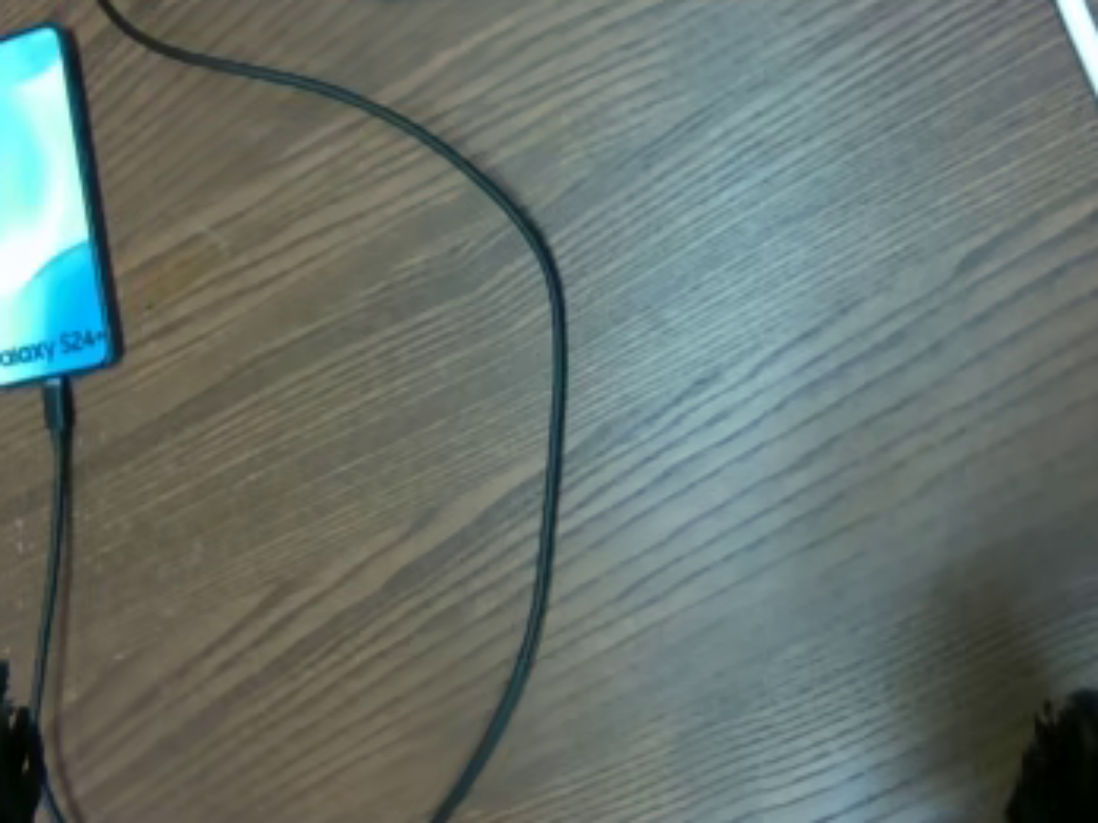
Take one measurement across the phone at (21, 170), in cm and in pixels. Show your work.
Real size: about 15.6 cm
Opposite edges: (2, 38), (53, 375)
Size in the image = sqrt((53 - 2)^2 + (375 - 38)^2) = 341 px
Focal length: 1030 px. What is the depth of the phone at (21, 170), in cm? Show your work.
Distance from the camera = focal length * real size / size in the image = 1030 * 15.6 / 341 = 47.1 cm
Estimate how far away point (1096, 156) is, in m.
0.346
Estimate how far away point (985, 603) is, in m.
0.360
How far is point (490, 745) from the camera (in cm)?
41.4
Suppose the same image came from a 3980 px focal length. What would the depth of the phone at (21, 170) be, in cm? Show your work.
Distance from the camera = focal length * real size / size in the image = 3980 * 15.6 / 341 = 182.1 cm
